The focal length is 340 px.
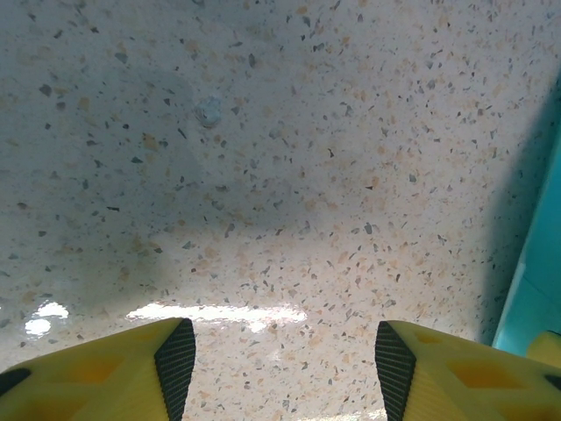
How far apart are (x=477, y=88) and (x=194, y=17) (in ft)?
0.361

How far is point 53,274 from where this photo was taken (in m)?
0.094

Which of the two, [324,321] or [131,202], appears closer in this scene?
[131,202]

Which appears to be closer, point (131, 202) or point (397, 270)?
point (131, 202)

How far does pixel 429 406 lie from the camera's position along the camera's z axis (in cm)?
6.1

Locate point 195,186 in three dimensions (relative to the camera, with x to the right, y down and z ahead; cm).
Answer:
(-2.5, -0.7, 10.3)

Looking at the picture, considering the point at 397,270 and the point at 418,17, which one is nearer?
the point at 418,17

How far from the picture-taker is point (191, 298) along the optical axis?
0.112 m

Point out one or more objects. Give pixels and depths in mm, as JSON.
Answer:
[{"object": "cyan strip", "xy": [536, 281], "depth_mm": 146}]

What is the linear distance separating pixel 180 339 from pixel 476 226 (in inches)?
5.38

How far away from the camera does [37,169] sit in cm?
8.7

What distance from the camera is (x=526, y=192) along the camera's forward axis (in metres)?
0.162

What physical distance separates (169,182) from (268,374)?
0.083 metres

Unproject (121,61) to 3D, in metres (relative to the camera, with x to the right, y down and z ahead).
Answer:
(-0.041, -0.038, 0.088)

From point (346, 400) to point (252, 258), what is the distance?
0.087 m

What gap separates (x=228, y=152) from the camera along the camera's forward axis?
104 millimetres

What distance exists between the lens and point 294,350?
134 mm

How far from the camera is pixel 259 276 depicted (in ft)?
0.390
